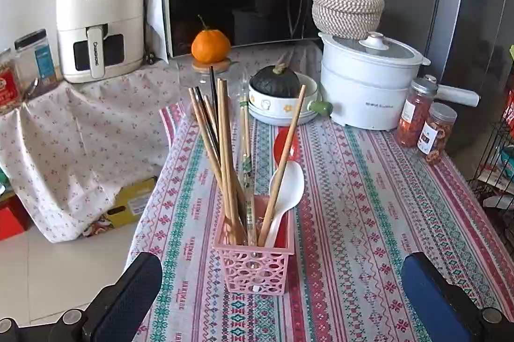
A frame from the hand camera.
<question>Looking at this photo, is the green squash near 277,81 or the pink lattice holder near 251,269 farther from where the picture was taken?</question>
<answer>I think the green squash.</answer>
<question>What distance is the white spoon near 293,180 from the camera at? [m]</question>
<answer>About 0.295 meters from the camera.</answer>
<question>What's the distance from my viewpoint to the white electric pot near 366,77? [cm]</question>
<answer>The white electric pot near 366,77 sits about 53.8 centimeters away.</answer>
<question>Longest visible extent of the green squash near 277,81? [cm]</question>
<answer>About 10.3 centimeters.</answer>
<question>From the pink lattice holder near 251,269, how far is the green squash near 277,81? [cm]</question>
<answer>approx 40.9 centimeters</answer>
